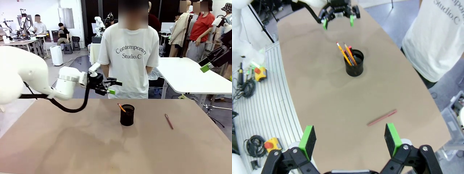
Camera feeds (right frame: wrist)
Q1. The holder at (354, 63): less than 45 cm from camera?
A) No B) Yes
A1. A

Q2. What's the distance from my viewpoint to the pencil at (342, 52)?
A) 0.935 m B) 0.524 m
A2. B

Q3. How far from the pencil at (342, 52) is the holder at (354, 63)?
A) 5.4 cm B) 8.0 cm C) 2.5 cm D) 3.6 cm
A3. B

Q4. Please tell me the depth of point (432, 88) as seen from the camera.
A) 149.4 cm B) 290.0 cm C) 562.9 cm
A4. A

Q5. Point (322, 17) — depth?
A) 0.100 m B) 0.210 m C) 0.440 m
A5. C

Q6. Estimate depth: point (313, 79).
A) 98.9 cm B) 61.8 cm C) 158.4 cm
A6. B

